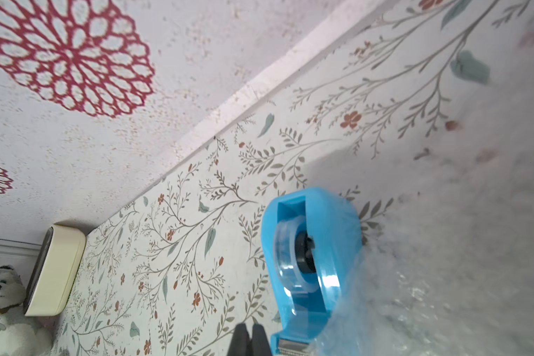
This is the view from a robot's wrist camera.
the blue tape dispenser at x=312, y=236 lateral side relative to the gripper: right
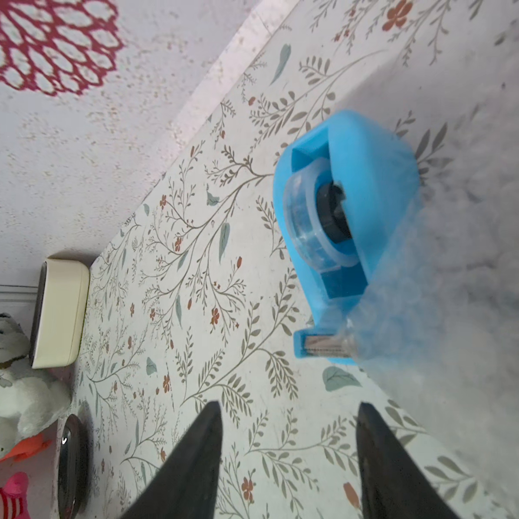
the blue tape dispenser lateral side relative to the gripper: right
